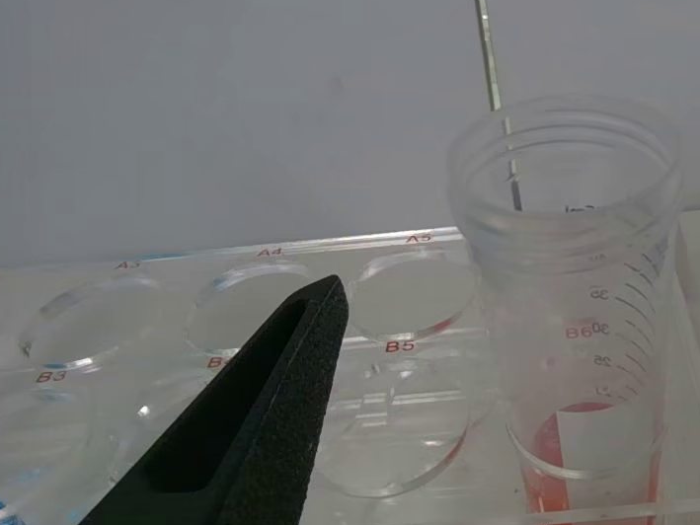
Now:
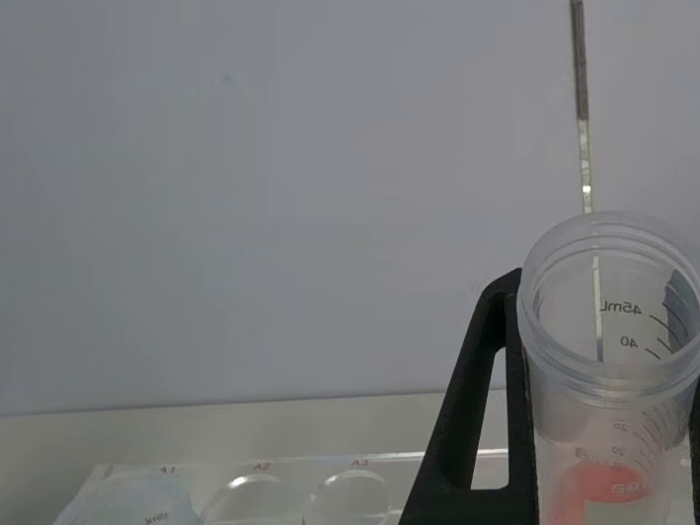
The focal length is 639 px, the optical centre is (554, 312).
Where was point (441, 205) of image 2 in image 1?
out of view
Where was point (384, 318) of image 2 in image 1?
[234, 134]
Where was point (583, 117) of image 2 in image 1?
out of view
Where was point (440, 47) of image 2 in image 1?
out of view
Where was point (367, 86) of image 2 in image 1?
out of view
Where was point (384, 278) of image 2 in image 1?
[223, 71]
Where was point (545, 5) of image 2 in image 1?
out of view
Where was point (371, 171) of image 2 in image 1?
out of view
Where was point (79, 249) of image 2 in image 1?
out of view
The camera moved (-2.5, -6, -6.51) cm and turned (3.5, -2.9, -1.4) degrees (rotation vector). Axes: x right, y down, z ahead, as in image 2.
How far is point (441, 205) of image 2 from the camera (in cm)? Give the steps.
In image 1: out of view, so can't triangulate
Depth by eye ≈ 27.8 cm
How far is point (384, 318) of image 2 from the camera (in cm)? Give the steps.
In image 1: (234, 134)
Lens distortion: small
Without the rotation = (234, 134) rotated by (-3.5, 2.9, 1.4) degrees = (282, 172)
Disparity in y = 172 - 318 = -146 px
Pixels from centre = 172 - 312 = -140 px
Depth = (focal length · move down - pixels from centre · move ahead) / disparity = (639 · (-6) - (-140) · (-6.51)) / (-146) = (-3834 - 911.4) / (-146) = -4745.4 / (-146) = 32.5 cm
